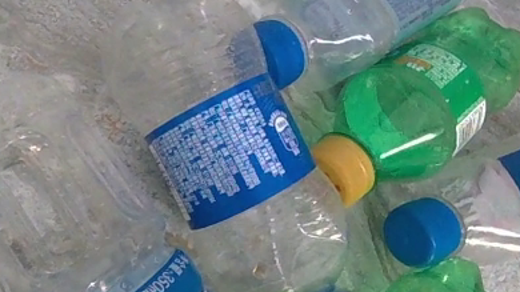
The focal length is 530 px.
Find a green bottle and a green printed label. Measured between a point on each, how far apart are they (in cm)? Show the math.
Green bottle: pixel (416, 107), depth ~ 23.4 cm
Green printed label: pixel (455, 79), depth ~ 24.4 cm
Offset across the image ~ 2.6 cm
Depth offset = 24.4 - 23.4 = 1.0 cm
Distance = sqrt(offset across the image**2 + depth offset**2) = sqrt(2.6**2 + 1.0**2) = 2.8 cm
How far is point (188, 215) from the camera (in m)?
0.201
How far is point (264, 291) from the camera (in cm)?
18.8
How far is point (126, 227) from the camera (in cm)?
15.6
